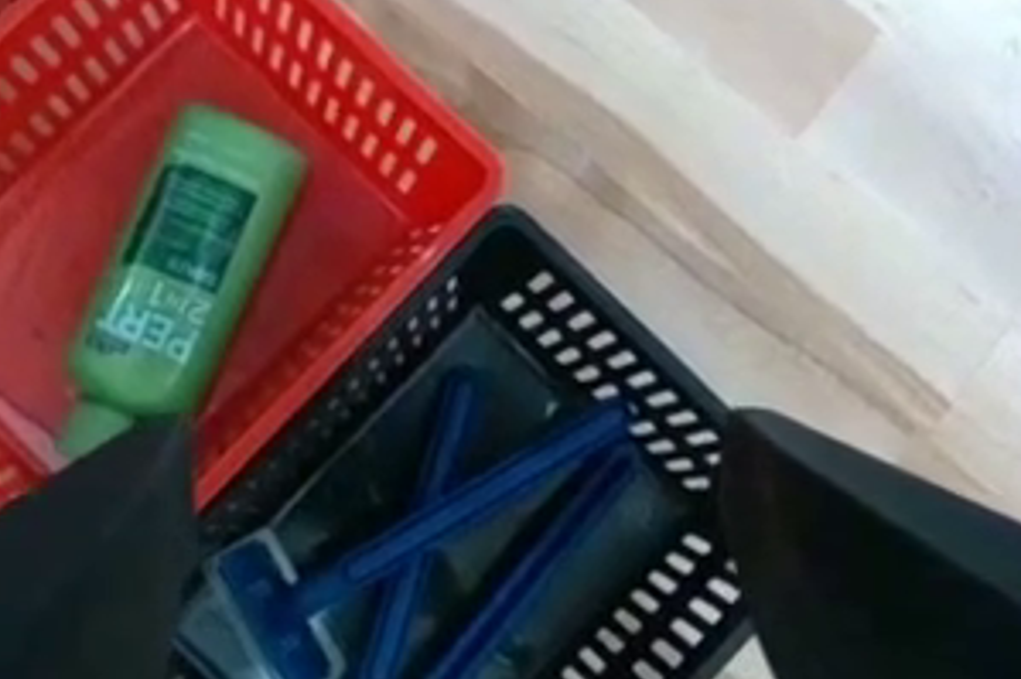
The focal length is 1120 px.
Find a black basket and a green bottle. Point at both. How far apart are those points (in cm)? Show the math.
Black basket: pixel (606, 513), depth ≈ 30.7 cm
Green bottle: pixel (162, 271), depth ≈ 28.3 cm
Offset across the image ≈ 13.5 cm
Depth offset = 30.7 − 28.3 = 2.4 cm
Total distance = √(offset across the image² + depth offset²) = √(13.5² + 2.4²) = 13.7 cm
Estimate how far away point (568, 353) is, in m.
0.296
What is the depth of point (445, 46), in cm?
32.4
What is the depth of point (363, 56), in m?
0.263
